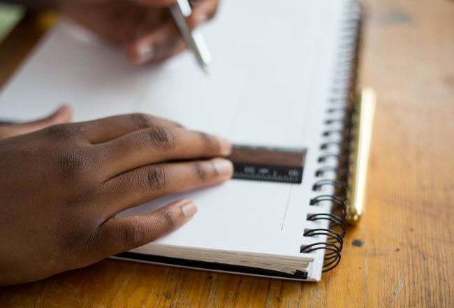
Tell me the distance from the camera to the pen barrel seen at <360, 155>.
19.2 inches.
